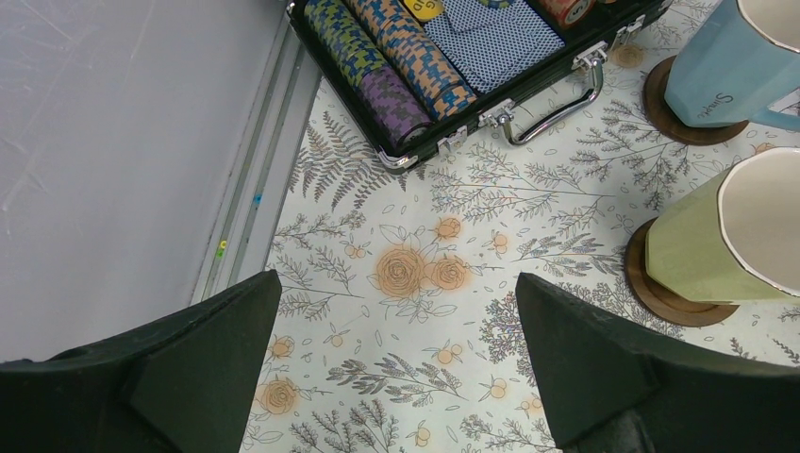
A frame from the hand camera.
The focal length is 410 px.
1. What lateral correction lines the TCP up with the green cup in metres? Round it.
0.17 meters right
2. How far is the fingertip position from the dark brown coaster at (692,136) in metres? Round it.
0.33 meters
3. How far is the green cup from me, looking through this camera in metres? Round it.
0.21 meters
